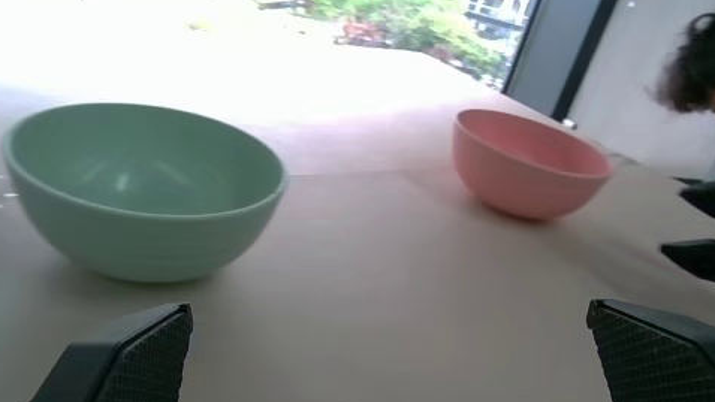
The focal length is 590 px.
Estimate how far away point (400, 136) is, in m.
0.554
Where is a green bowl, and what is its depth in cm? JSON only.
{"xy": [150, 193], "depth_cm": 32.5}
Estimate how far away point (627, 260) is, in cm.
44.0
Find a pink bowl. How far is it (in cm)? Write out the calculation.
Position in the image: (528, 169)
Edge pixels: (454, 146), (597, 191)
Apparent size = sqrt((597 - 454)^2 + (191 - 146)^2) = 150 px
Actual size: about 11.2 cm
Depth = focal length * actual size / apparent size = 590 * 11.2 / 150 = 44.1 cm
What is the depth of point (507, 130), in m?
0.515
